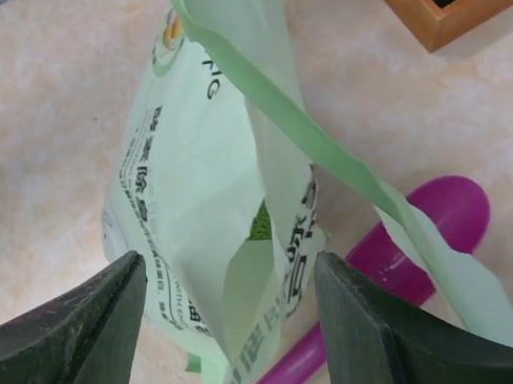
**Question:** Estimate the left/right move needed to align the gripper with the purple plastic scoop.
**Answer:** Right 141 mm

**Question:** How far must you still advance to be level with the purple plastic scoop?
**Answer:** Around 114 mm

